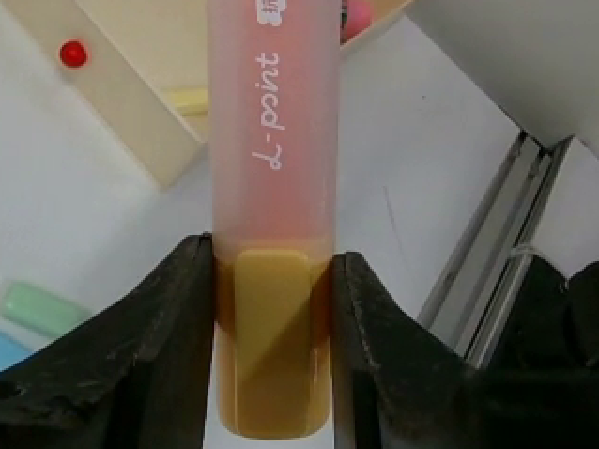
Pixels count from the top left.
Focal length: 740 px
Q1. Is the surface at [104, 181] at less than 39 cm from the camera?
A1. no

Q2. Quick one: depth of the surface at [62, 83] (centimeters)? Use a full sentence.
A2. The distance from the camera to the surface at [62, 83] is 53.4 cm.

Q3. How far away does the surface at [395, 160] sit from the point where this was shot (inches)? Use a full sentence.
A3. From the viewpoint of this photo, the surface at [395, 160] is 26.7 in away.

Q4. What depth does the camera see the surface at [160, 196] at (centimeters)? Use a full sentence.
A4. Along the camera's viewing axis, the surface at [160, 196] is 53.8 cm out.

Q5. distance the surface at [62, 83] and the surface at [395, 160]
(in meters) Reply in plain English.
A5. Straight-line distance, the surface at [62, 83] to the surface at [395, 160]: 0.301 m.

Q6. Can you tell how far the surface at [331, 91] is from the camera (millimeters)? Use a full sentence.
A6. The depth of the surface at [331, 91] is 130 mm.

